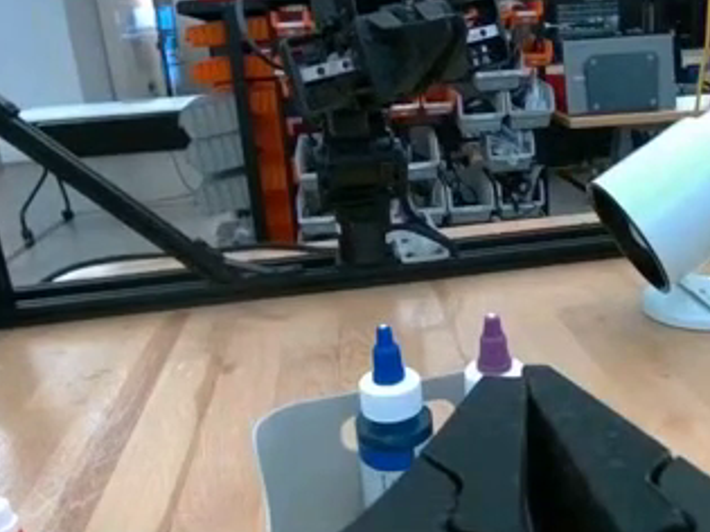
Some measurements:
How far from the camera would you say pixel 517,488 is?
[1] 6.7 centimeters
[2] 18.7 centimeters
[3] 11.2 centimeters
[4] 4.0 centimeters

1

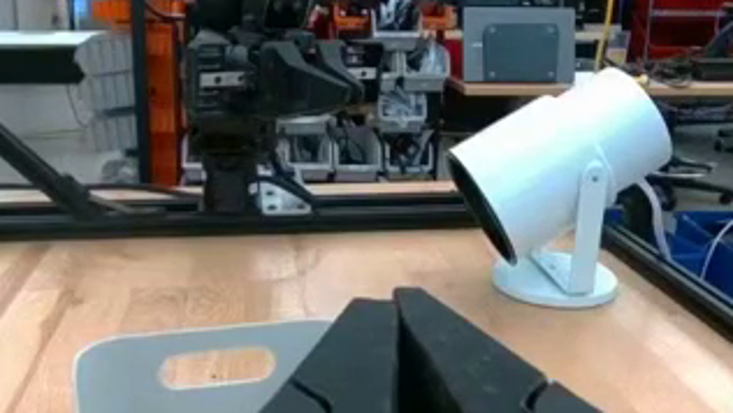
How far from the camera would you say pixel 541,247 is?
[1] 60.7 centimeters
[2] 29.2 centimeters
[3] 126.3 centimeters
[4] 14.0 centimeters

1

